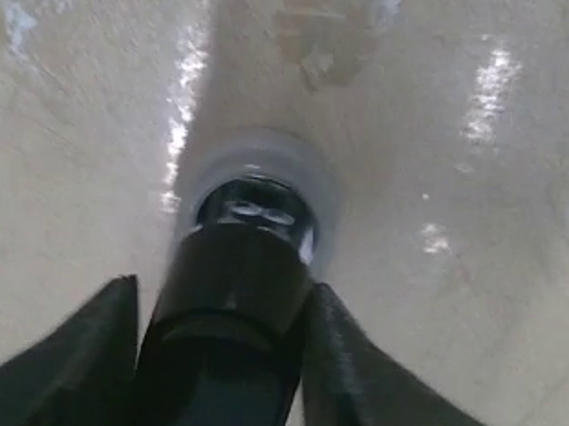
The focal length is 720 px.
Q1. whats closer to the camera pixel 15,377 or pixel 421,48
A1. pixel 15,377

Q2. Let me know whether pixel 167,130 is farther from the camera than 0.09 metres. Return a boolean.
A2. true

Q3. How distant is pixel 421,48 from pixel 15,377? In meters, please. A rough figure will do. Number only.
A3. 0.10

Q4. Along the viewing direction, how far away is pixel 288,41? In meters, please. A rough figure will do. Number only.
A4. 0.15

Q5. is pixel 416,152 closer than 0.3 metres to the camera
Return a boolean.
A5. true

Q6. Would you say pixel 555,169 lies more than 0.4 metres from where the camera is? Return a boolean.
A6. false

Q7. i need the depth for pixel 66,31
In meters, please. A rough figure will do. Number only.
A7. 0.15

Q8. Estimate how far pixel 416,152 lies from pixel 66,31 in the physical scene. In meters, please. A rough figure will do. Number only.
A8. 0.08

